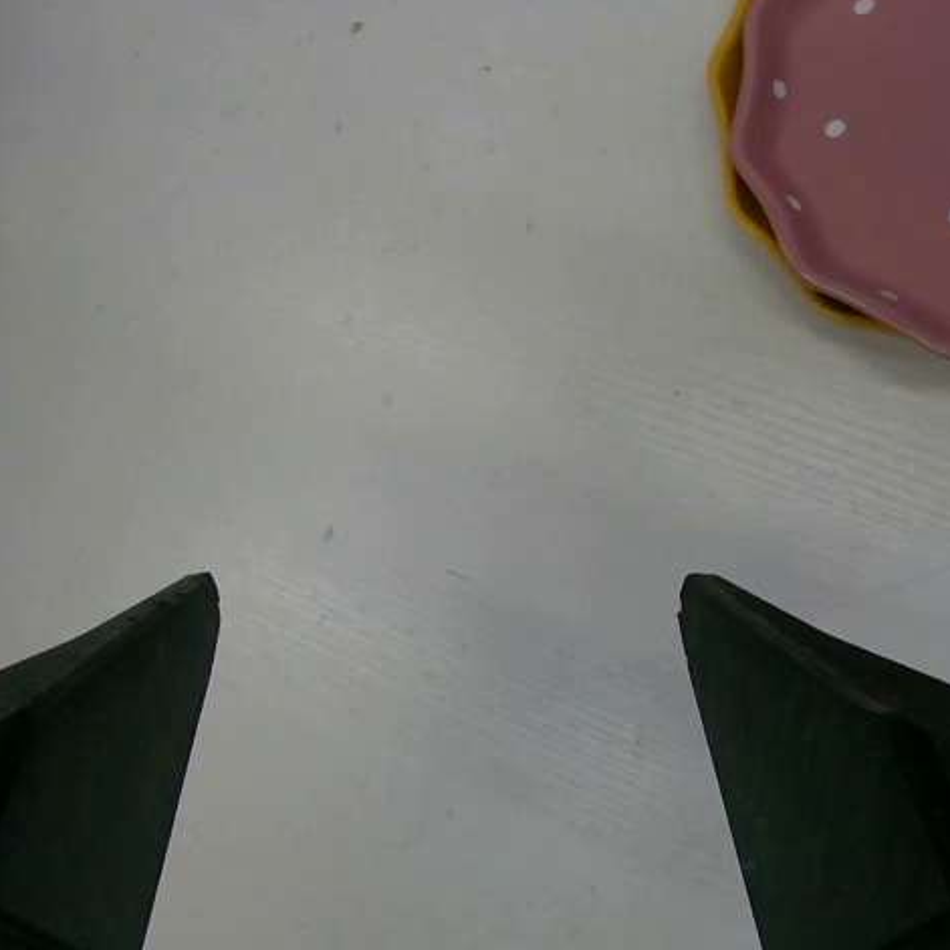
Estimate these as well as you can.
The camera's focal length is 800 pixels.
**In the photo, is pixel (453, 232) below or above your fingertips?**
In the photo, pixel (453, 232) is above the fingertips.

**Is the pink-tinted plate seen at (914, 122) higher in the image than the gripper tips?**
Yes.

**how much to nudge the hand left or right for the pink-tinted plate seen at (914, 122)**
Best guess: 15.2cm to the right.

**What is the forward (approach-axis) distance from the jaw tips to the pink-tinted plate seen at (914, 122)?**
17.1cm in the pointing direction.

